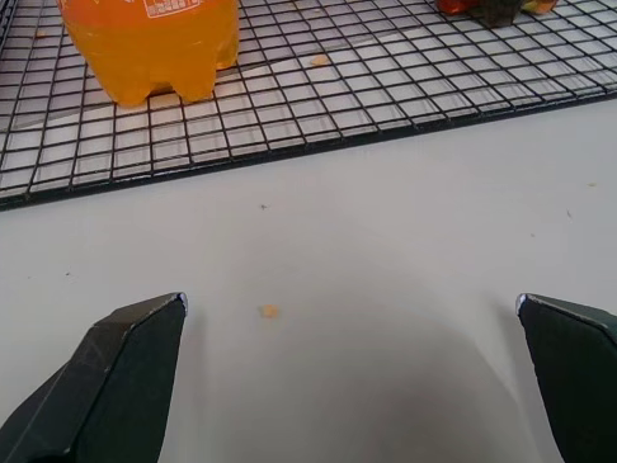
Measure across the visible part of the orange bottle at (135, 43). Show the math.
True size ≈ 5.8 cm
Endpoints: (75, 43), (238, 43)
Apparent size = 238 − 75 = 163 px
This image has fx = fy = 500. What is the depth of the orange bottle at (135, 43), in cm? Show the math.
Distance = focal length × true size / apparent size = 500 × 5.8 / 163 = 17.8 cm
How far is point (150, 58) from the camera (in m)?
0.17
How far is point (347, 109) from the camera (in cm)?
18.1
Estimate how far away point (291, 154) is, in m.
0.17
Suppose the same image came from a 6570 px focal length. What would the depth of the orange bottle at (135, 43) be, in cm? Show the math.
Distance = focal length × true size / apparent size = 6570 × 5.8 / 163 = 233.8 cm
